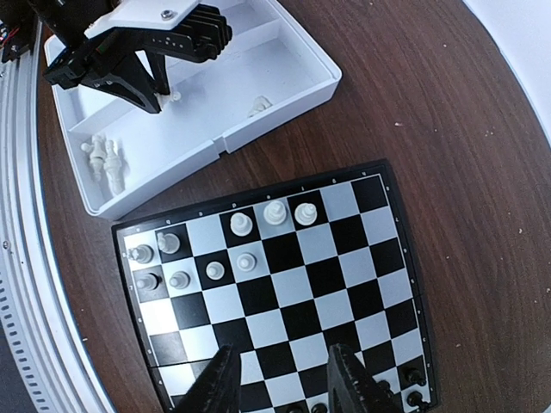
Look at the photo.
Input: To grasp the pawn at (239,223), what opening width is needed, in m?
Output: About 0.019 meters
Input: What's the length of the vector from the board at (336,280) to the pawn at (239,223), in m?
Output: About 0.100 meters
